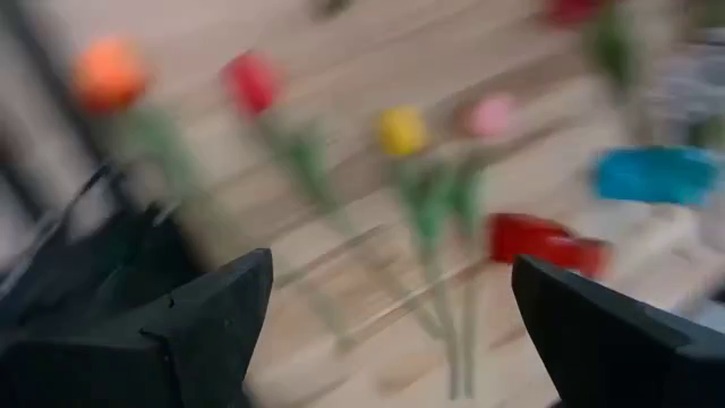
The orange tulip at (x=108, y=73): lateral and vertical shift needed to align the TCP? Answer in m. Number only. Count right and down as positive.
=> [-0.195, -0.057]
Looking down the gripper's axis, how far ahead of the tips is the orange tulip at (x=108, y=73)? Answer in m. Number only.
=> 0.180
